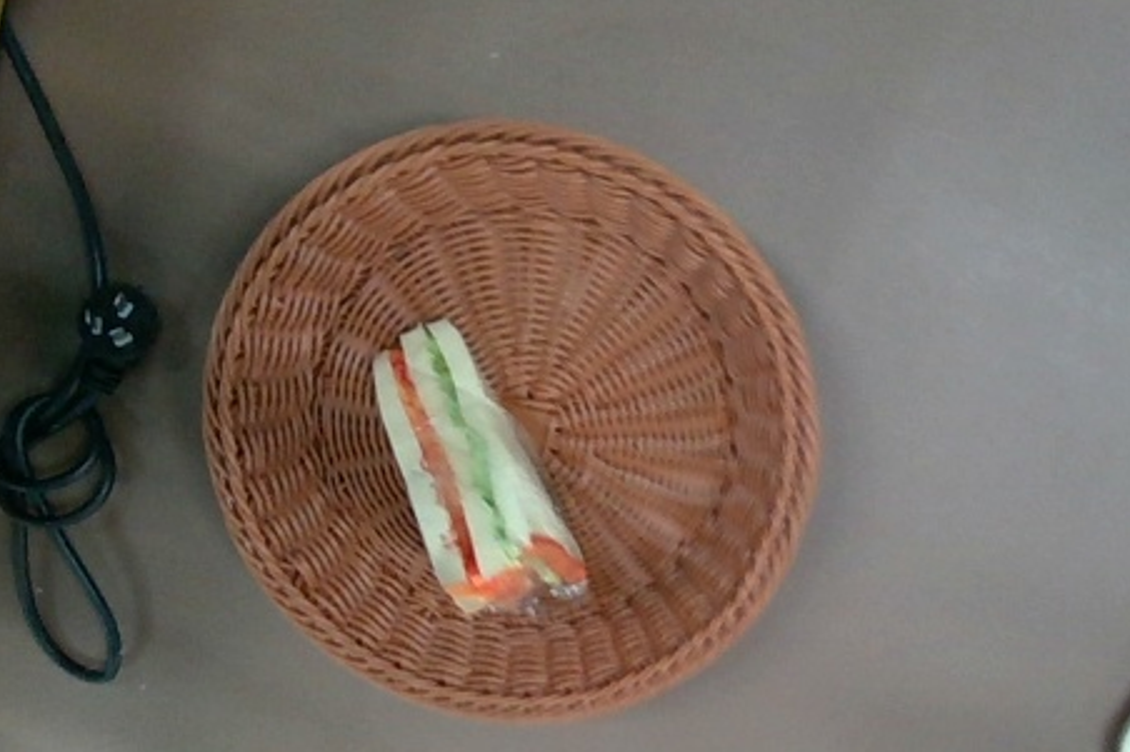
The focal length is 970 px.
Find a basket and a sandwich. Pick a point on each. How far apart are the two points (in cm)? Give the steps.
Basket: at (718, 271), depth ≈ 45.0 cm
Sandwich: at (478, 468), depth ≈ 42.5 cm
Difference across the image ≈ 14.1 cm
Depth difference = 45.0 − 42.5 = 2.5 cm
Distance = √(difference across the image² + depth difference²) = √(14.1² + 2.5²) = 14.3 cm
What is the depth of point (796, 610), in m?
0.548
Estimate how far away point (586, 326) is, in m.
0.487
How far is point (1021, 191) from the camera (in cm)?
48.4
